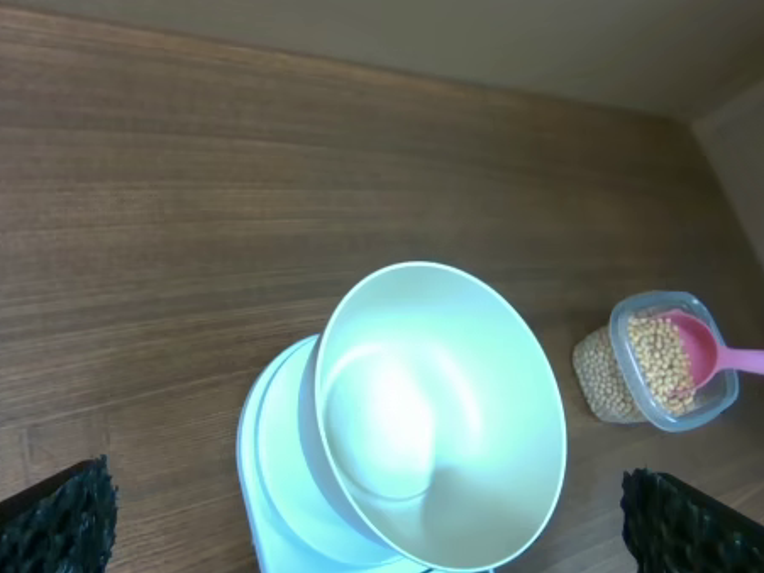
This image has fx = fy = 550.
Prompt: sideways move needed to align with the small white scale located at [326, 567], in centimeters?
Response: Left by 3.1 cm

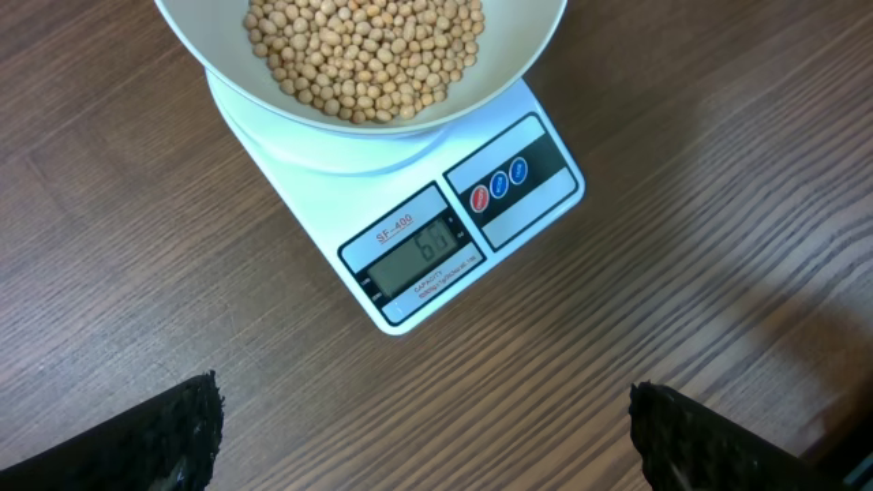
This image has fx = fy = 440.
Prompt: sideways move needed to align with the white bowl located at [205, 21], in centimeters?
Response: Left by 9.4 cm

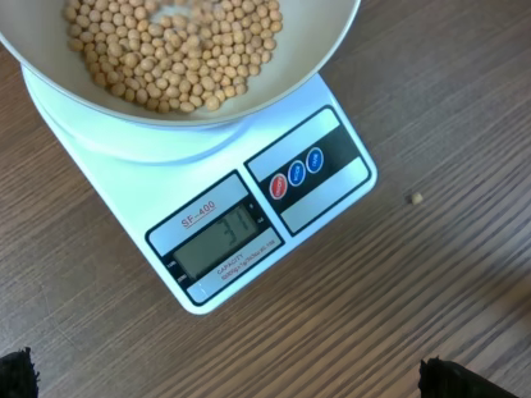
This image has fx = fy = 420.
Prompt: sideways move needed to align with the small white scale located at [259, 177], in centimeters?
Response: Right by 1.3 cm

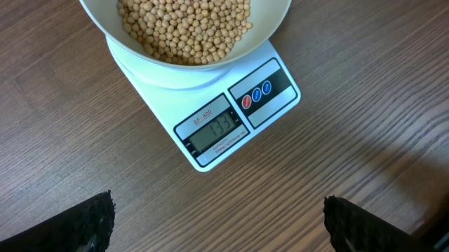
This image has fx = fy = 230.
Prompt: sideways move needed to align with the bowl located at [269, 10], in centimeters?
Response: Right by 4.1 cm

